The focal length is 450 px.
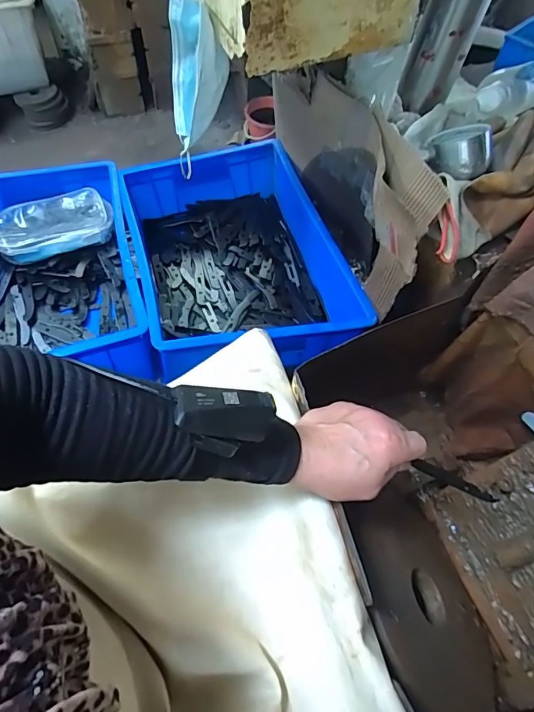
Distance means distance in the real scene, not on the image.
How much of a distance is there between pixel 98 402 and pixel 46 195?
61.7 centimetres

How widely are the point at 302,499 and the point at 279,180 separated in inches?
24.65

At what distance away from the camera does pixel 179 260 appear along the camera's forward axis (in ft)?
2.580

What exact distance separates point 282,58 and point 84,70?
6.604ft

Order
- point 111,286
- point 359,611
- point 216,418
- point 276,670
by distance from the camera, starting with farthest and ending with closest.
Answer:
1. point 111,286
2. point 276,670
3. point 359,611
4. point 216,418

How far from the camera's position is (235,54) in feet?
1.386

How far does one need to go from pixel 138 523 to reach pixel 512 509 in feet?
1.200

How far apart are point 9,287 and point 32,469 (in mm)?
547

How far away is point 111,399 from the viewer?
0.981ft

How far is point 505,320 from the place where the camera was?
0.471 meters

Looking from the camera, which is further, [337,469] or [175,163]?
[175,163]

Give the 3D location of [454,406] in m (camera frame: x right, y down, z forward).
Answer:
(0.245, 0.062, 0.621)

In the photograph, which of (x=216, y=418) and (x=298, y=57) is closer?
(x=216, y=418)

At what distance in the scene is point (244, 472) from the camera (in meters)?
0.354

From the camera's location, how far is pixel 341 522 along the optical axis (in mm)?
404

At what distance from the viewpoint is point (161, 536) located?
0.418 m

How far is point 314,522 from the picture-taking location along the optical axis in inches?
15.99

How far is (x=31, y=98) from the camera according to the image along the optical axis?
1718 mm

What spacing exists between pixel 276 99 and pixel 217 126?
1.537 m

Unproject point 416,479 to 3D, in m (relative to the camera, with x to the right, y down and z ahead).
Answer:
(0.169, 0.138, 0.547)

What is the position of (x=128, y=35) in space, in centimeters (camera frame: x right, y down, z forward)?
(-55.4, -127.8, 161.1)

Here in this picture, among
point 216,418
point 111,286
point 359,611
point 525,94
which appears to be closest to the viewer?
point 216,418

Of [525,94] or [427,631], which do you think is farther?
[525,94]
